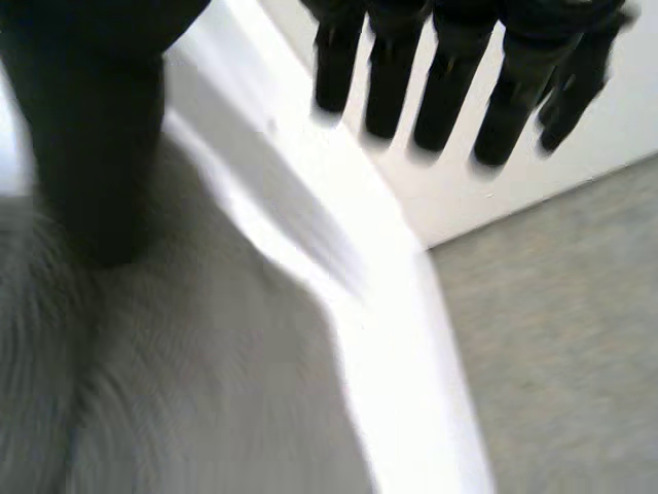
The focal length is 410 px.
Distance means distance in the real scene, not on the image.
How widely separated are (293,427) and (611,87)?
2.482ft

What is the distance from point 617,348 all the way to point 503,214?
1.124ft

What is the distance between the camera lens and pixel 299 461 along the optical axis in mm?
247

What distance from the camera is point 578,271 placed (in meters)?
0.732

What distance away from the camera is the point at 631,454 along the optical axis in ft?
1.799

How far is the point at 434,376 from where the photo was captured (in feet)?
1.845

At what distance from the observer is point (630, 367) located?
0.604 metres

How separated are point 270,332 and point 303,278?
0.078 meters

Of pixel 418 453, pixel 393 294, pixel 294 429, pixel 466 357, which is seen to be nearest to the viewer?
pixel 294 429

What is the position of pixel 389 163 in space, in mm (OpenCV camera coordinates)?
(119, -150, 755)

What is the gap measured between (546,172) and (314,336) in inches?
27.22

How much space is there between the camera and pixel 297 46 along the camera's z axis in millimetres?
634

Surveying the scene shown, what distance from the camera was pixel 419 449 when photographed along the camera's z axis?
0.409m

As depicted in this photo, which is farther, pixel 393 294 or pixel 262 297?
pixel 393 294

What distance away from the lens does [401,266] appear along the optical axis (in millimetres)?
648

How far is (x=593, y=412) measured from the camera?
0.597m

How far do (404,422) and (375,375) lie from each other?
6.2 cm

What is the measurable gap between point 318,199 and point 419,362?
0.257 metres

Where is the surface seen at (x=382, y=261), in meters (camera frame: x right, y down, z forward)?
(0.079, 0.025, 0.558)

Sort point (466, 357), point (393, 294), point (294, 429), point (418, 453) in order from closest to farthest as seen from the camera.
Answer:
point (294, 429) → point (418, 453) → point (393, 294) → point (466, 357)

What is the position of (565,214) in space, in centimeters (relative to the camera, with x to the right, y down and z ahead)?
(48.5, -5.8, 81.0)

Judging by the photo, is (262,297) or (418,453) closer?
(262,297)

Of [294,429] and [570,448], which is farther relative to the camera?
[570,448]
